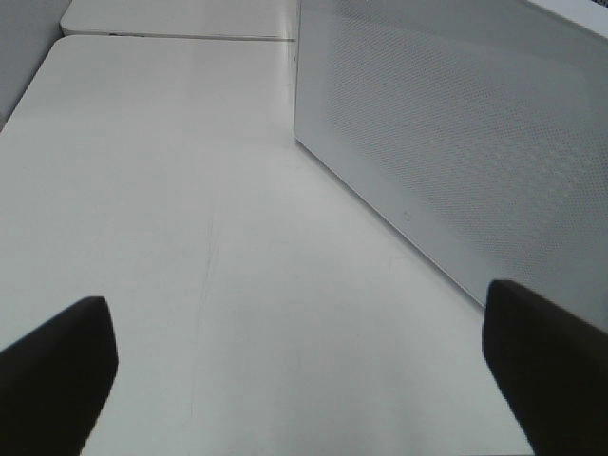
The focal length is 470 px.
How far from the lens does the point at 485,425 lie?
0.346 metres

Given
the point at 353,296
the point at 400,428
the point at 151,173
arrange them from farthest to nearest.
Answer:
the point at 151,173
the point at 353,296
the point at 400,428

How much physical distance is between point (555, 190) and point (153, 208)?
0.353 meters

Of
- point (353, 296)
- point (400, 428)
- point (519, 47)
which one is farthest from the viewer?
point (353, 296)

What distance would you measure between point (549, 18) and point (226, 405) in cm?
32.5

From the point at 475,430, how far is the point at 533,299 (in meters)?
0.286

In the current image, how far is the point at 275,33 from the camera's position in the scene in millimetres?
711

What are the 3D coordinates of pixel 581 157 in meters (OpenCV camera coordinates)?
(0.163, -0.029, 0.275)

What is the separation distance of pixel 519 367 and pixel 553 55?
8.57 inches

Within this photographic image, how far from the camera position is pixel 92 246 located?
1.429ft

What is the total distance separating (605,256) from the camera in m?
0.290

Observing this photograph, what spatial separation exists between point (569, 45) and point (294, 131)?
1.045 feet

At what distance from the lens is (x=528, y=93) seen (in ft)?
0.935

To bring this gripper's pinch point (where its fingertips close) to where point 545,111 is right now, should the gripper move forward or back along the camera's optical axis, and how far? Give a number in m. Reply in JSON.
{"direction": "forward", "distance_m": 0.160}

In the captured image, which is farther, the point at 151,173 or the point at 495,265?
the point at 151,173

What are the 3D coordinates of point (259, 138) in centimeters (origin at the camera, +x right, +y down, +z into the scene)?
(-5.0, -8.1, 55.0)

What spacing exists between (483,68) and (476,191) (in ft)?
0.305

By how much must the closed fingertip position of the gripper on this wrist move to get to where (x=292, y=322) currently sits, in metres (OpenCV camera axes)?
(-0.008, 0.065, 0.273)

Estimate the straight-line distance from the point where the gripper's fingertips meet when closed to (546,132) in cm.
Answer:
23.5

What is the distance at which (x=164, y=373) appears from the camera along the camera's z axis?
36.0cm

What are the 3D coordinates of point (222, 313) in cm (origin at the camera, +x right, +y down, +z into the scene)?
(-6.7, 9.0, 39.6)

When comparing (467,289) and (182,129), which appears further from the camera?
(182,129)

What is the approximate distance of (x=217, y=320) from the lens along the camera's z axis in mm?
392

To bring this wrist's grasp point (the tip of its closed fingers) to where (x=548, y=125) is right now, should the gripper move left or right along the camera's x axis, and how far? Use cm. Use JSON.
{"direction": "right", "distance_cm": 14.8}

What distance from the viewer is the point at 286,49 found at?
26.81 inches

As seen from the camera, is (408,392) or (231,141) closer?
(408,392)

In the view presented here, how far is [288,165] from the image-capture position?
52.0 centimetres
